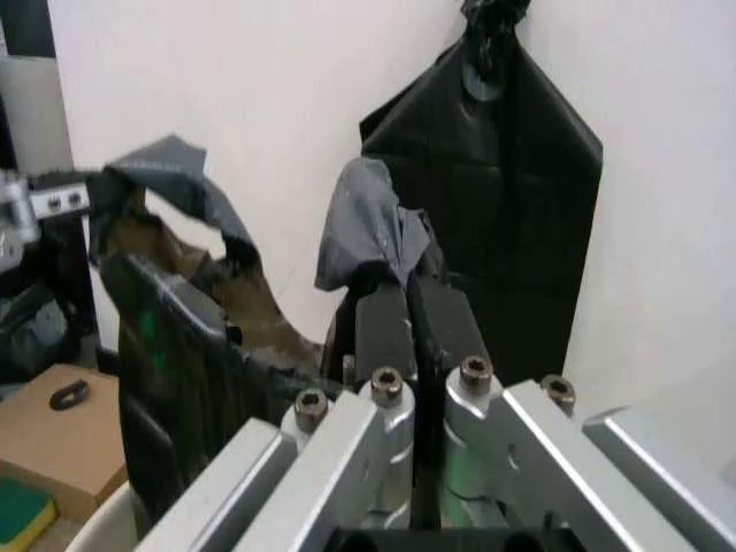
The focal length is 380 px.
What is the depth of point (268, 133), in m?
0.60
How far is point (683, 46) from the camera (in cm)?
41.5
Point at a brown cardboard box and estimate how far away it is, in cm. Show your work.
Pixel: (64, 453)
Endpoints: (63, 366), (63, 515)
Size in the image = 515 - 366 = 149 px
Actual size: about 24.0 cm
Distance from the camera = focal length * actual size / size in the image = 380 * 24.0 / 149 = 61.2 cm
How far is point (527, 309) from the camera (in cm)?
51.3
